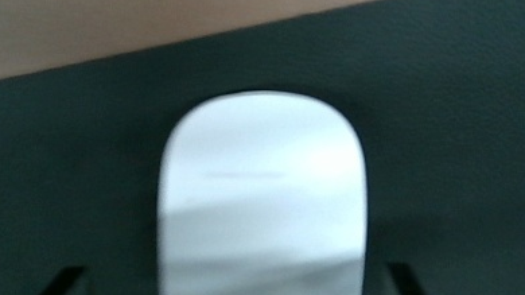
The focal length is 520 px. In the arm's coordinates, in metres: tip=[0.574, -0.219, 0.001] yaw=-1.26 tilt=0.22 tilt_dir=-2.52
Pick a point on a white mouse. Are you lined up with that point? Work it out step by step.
White mouse: at (260, 236)
Where the gripper would land: (239, 277)
Offset right in the image ≈ 0.007 m
Offset up in the image ≈ 0.021 m
Image right, in the arm's axes = (cos(yaw), sin(yaw)) = (cos(-1.26), sin(-1.26)) = (0.306, -0.952)
Image up, in the arm's axes = (-sin(yaw), cos(yaw)) = (0.952, 0.306)
Move = offset right · image right + offset up · image up = 0.007 · (0.306, -0.952) + 0.021 · (0.952, 0.306) = (0.022, 0.000) m
Target = tip + move = (0.574, -0.219) + (0.022, 0.000) = (0.596, -0.219) m
Distance to move = √(0.022² + 0.000²) = 0.022 m
Lined up (within 0.02 m)? 0.022 ≥ 0.02, so no
